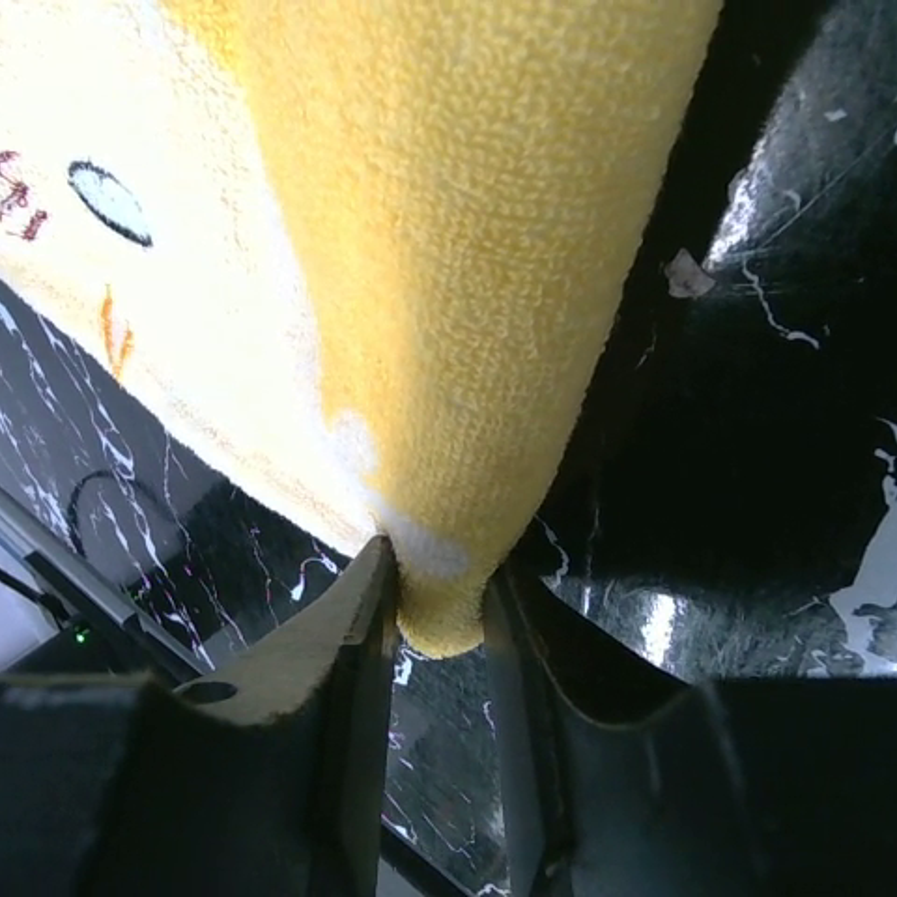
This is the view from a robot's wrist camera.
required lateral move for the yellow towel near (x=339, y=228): left
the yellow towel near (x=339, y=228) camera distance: 90 millimeters
